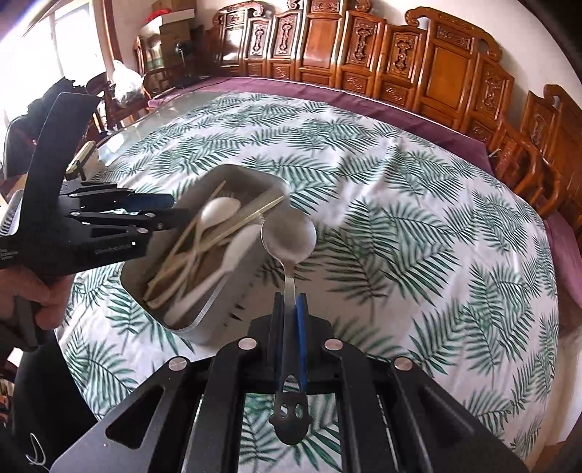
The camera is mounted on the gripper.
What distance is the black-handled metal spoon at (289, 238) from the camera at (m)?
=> 0.152
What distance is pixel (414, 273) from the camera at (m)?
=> 0.245
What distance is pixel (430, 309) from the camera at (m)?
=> 0.217
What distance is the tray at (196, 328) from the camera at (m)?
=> 0.169
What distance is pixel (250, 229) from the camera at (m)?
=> 0.254
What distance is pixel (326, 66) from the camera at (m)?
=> 0.938
